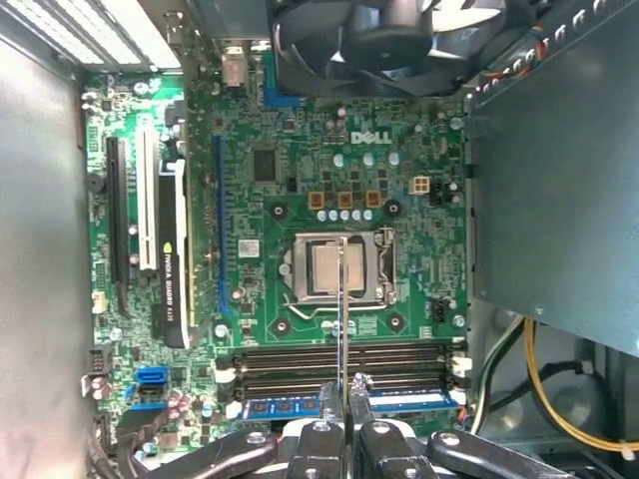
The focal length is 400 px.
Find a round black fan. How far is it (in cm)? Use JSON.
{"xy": [337, 47], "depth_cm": 16.5}
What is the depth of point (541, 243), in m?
0.198
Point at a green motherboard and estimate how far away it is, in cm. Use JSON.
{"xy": [287, 175], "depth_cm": 25.5}
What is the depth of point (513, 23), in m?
0.142
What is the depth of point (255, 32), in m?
0.209
